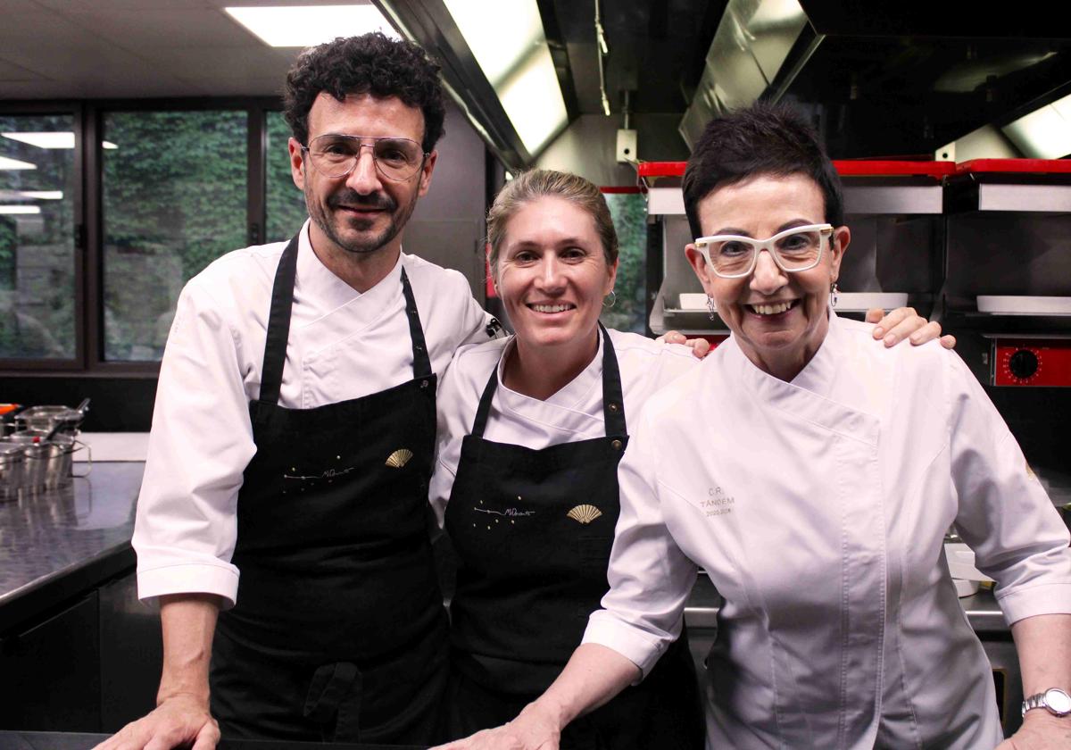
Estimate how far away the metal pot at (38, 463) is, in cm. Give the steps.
Endpoints: (0, 444), (76, 444)
True size ≈ 22.2 cm
Size in the image = 76 - 0 = 76 px
Focal length ≈ 840 px
Depth = focal length * true size / size in the image = 840 * 22.2 / 76 = 245.4 cm
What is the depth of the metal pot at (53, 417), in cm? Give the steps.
Endpoints: (14, 418), (84, 415)
True size ≈ 21.1 cm
Size in the image = sqrt((84 - 14)^2 + (418 - 415)^2) = 70 px
Depth = focal length * true size / size in the image = 840 * 21.1 / 70 = 253.2 cm
